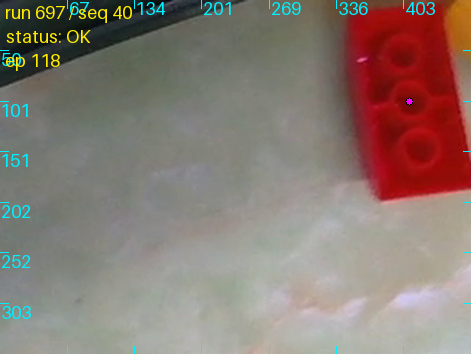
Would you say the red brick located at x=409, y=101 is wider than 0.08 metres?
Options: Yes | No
No
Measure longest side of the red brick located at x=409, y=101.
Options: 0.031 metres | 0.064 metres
0.064 metres
